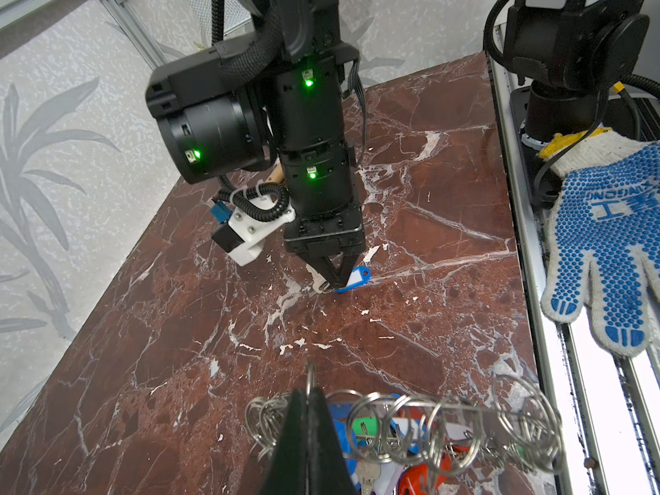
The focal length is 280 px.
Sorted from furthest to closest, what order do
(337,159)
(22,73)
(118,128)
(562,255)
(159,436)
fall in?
(118,128)
(22,73)
(159,436)
(562,255)
(337,159)

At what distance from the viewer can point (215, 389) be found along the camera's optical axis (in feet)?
1.082

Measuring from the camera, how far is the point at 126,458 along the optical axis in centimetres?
32.1

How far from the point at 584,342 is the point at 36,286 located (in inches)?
30.96

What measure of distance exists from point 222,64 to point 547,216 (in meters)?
0.330

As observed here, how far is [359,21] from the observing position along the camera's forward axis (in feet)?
1.855

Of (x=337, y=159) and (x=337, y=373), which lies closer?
(x=337, y=159)

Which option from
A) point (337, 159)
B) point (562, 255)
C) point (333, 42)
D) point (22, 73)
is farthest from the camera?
point (22, 73)

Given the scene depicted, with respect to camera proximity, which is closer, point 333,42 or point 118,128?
point 333,42

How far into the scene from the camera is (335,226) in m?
0.229

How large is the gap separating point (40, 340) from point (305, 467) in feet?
2.251

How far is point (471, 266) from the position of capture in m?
0.305

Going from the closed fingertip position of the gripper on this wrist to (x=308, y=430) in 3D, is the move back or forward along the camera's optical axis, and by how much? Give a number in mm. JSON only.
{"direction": "back", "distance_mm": 21}

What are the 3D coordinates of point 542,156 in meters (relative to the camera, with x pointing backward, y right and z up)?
(-0.325, 0.231, 0.094)

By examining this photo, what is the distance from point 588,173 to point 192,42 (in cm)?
79.9

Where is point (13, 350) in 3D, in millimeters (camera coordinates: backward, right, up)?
(-445, -558, -169)

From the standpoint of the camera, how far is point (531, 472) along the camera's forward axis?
208 mm

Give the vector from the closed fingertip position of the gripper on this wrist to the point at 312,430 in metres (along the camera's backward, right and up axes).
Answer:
(0.021, 0.004, 0.005)

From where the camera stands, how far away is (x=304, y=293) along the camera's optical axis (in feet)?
1.186

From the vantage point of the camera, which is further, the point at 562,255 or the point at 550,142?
the point at 550,142

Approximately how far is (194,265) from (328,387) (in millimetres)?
324

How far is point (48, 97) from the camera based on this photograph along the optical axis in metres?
0.501

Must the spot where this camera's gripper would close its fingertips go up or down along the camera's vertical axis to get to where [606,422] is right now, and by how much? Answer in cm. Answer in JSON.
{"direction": "down", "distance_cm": 6.3}

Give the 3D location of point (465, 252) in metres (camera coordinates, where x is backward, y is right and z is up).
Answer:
(-0.316, 0.146, -0.005)

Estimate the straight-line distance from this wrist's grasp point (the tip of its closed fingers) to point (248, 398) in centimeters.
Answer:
25.6

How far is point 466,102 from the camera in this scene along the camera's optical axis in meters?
0.452

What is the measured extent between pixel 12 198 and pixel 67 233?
0.096m
